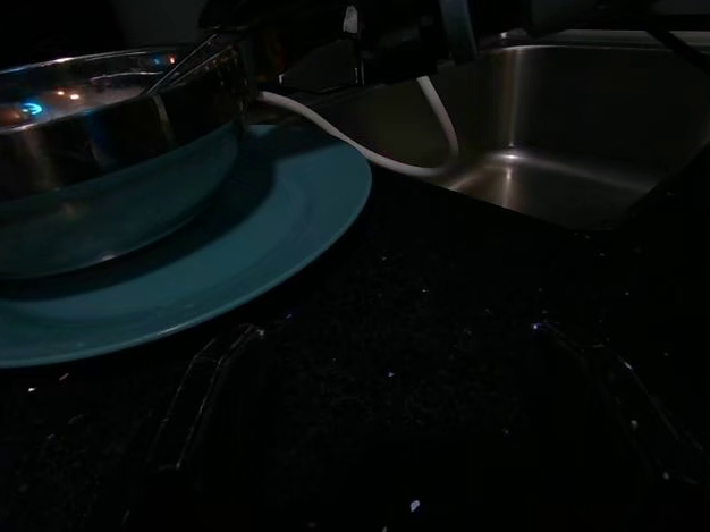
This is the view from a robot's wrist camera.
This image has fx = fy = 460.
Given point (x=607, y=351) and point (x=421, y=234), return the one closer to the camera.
point (x=607, y=351)

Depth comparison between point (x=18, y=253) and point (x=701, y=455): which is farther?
point (x=18, y=253)

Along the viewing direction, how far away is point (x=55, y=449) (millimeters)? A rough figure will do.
123 millimeters

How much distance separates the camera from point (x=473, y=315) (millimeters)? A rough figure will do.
151 millimeters

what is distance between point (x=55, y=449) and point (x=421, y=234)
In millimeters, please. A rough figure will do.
143 millimeters

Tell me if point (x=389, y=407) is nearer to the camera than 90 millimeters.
no

